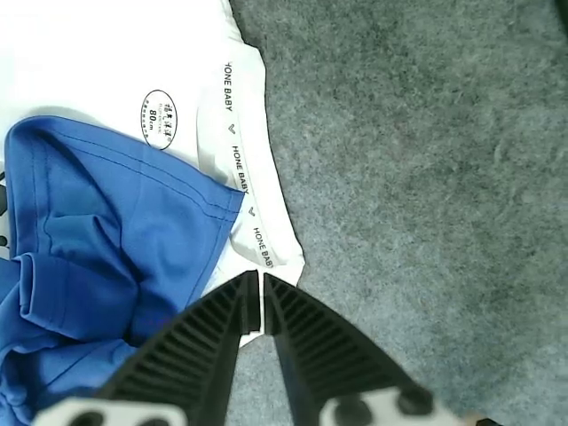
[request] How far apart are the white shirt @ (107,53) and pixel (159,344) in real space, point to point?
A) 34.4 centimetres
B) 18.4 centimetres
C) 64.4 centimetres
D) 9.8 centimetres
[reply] B)
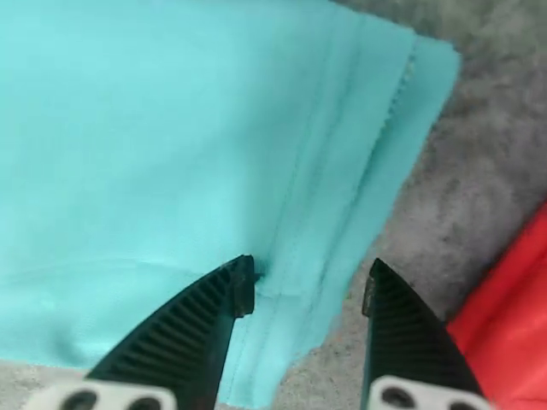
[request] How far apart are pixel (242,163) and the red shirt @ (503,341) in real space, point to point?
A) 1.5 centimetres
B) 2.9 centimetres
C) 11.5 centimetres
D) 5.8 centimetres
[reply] C)
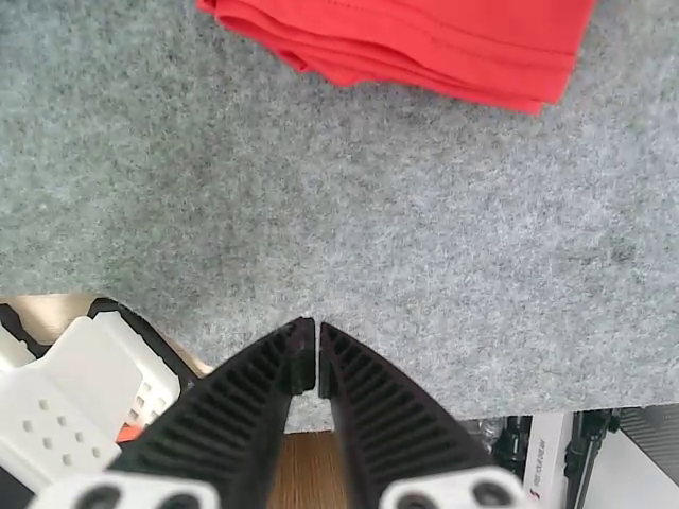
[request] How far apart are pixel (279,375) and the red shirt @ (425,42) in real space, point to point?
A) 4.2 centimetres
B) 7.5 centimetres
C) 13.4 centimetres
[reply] C)
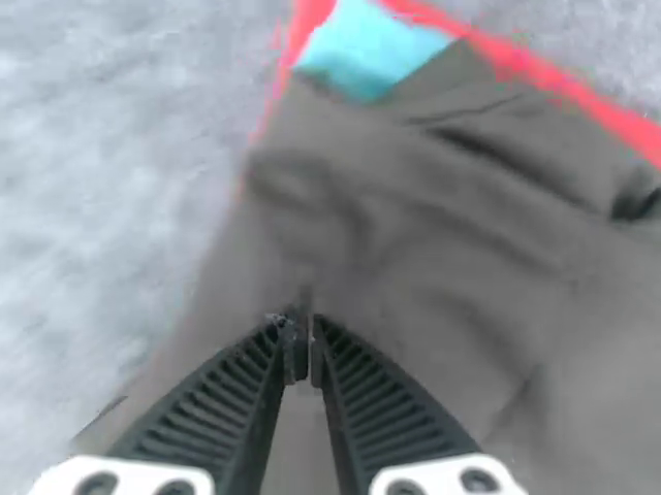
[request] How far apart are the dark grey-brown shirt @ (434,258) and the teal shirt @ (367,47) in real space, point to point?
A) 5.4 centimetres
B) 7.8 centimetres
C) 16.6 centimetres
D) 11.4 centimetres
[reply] B)
